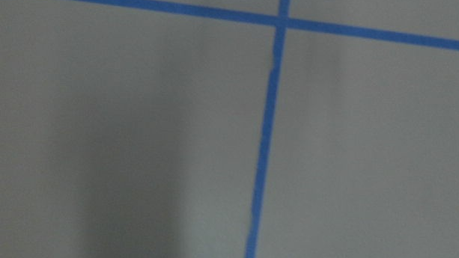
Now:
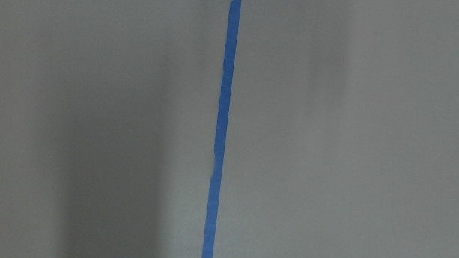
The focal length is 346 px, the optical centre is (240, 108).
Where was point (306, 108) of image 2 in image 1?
[342, 170]
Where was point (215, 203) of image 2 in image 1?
out of view
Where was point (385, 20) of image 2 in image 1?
[417, 86]
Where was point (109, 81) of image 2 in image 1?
[156, 144]
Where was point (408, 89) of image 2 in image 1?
[438, 151]
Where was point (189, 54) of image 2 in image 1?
[231, 119]
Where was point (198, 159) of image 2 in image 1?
[238, 218]
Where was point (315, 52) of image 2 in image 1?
[350, 117]
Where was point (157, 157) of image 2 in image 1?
[200, 216]
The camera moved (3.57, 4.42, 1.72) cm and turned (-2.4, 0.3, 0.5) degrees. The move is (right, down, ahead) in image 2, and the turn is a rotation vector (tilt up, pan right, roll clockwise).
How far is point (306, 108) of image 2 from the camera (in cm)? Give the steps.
In image 1: (342, 170)
Lens distortion: small
Corrected for the turn = (342, 170) rotated by (2.4, -0.3, -0.5) degrees = (340, 154)
Parallax in y = 154 - 108 = 46 px
Pixels from centre = 154 - 108 = 46 px
Depth = (focal length · move down - pixels from centre · move ahead) / parallax = (346 · 4.42 - 46 · 1.72) / 46 = (1529.32 - 79.12) / 46 = 1450.2 / 46 = 31.5 cm
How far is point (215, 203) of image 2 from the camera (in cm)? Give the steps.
In image 1: out of view, so can't triangulate
Depth ≈ 31.5 cm
